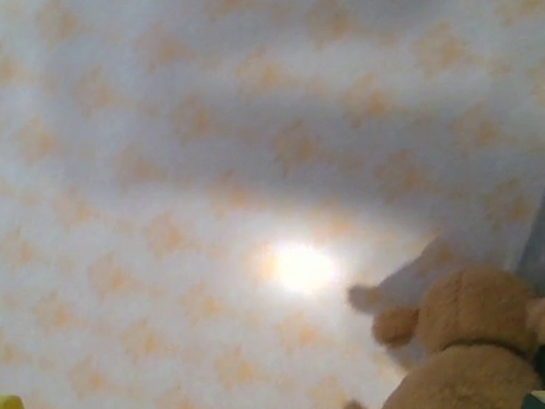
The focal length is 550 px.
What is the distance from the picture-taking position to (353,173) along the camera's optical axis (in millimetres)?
631

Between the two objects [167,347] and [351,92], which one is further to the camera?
[167,347]

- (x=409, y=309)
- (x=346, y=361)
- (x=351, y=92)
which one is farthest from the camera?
(x=346, y=361)

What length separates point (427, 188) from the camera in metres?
0.62

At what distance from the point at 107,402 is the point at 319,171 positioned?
408 mm

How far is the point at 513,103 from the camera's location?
0.60 meters

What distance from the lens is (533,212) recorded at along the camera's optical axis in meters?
0.62

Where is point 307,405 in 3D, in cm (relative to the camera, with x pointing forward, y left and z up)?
(67.8, -4.4, -25.2)

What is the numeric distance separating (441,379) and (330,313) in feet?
0.71

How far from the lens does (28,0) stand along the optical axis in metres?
0.64

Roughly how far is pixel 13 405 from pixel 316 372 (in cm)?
61.3

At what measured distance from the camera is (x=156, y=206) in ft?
2.16

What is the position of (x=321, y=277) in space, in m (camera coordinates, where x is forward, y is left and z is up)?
(0.652, -0.059, -0.087)

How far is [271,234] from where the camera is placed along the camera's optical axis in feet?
2.13

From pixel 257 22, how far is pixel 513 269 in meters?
0.40

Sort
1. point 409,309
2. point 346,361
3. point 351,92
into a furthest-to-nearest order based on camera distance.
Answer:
1. point 346,361
2. point 351,92
3. point 409,309

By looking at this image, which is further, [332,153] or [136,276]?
[136,276]

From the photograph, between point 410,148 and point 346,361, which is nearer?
point 410,148

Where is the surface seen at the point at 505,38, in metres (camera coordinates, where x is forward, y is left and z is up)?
(0.594, -0.249, 0.177)

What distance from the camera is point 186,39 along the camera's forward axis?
2.056ft

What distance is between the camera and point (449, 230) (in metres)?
0.63

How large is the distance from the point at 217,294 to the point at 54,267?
0.691 feet

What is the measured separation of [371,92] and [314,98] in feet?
0.21
